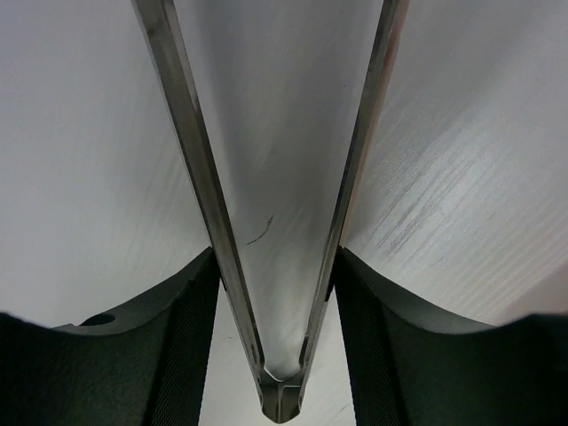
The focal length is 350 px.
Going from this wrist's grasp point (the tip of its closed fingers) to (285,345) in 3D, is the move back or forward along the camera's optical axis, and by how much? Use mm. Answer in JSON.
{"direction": "forward", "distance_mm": 36}

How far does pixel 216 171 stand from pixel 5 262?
0.132 metres

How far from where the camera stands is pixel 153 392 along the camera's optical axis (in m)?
0.070

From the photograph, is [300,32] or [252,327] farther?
[252,327]

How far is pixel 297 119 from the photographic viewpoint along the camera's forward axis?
12.3 cm

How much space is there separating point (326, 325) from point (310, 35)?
129mm

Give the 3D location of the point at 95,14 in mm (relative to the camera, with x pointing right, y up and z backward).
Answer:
(-63, 66, -114)

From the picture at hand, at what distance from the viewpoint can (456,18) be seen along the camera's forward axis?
0.335 ft

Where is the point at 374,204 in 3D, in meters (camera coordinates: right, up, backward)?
(0.035, 0.004, -0.136)

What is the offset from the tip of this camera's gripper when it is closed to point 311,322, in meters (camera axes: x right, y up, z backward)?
(0.017, -0.035, -0.024)

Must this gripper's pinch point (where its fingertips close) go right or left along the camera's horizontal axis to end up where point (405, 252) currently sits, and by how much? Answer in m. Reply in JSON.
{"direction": "right", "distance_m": 0.054}

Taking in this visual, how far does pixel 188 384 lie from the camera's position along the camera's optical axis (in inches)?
3.81

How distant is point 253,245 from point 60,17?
0.353 ft

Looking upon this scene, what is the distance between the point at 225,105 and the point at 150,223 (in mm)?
65

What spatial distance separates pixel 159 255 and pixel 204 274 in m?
0.057

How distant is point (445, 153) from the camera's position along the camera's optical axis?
123 mm

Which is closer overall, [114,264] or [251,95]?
[251,95]

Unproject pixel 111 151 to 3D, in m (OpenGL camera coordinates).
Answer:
(-0.069, 0.025, -0.139)

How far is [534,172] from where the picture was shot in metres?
0.122

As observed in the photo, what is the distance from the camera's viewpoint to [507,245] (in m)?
0.138

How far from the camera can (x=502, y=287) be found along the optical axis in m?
0.149

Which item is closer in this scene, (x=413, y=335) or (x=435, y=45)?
(x=413, y=335)

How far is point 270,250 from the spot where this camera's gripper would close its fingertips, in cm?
0.6

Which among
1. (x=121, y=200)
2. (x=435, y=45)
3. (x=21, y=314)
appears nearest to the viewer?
(x=435, y=45)

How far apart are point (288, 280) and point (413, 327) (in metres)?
0.096

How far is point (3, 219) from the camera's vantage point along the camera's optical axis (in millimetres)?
164

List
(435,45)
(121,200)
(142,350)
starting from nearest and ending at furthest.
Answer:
(142,350) < (435,45) < (121,200)
